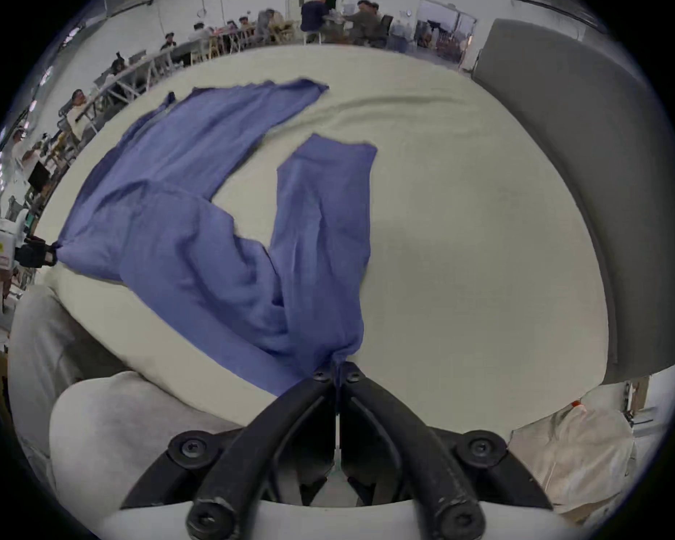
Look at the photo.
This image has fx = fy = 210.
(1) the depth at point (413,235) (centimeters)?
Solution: roughly 47.0 cm
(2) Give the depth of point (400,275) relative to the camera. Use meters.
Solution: roughly 0.465 m
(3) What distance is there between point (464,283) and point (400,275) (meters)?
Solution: roughly 0.174 m
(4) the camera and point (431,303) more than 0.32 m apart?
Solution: yes
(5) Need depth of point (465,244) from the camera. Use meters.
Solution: roughly 0.461 m
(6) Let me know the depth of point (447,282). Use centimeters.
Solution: roughly 45.7 cm
